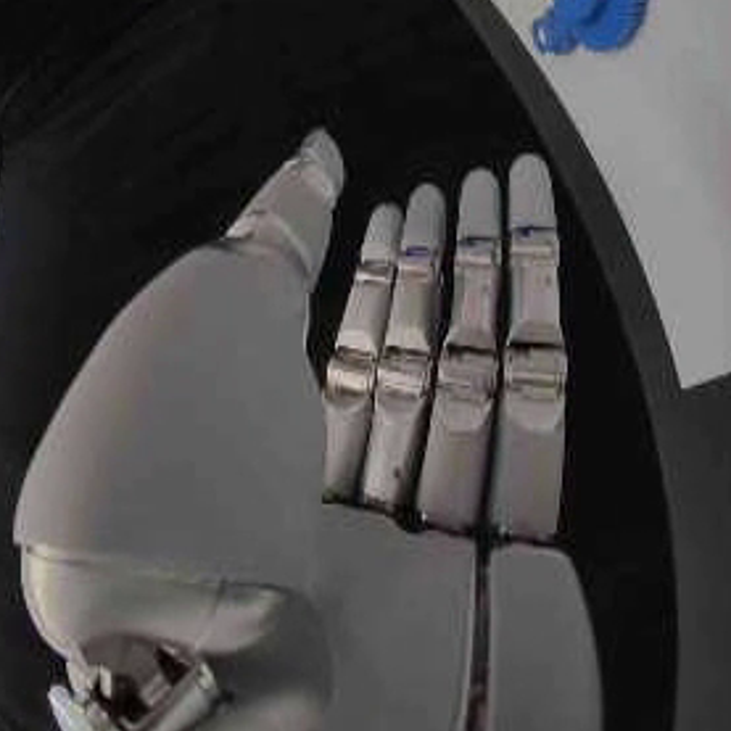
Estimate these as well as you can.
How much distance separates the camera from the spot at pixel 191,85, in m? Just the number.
0.858

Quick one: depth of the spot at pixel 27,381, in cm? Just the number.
85.6

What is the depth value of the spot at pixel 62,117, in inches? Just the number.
36.5

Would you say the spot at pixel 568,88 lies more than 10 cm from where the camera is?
yes

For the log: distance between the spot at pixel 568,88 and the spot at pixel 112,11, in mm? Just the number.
1658

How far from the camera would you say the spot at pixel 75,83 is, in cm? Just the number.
93.2

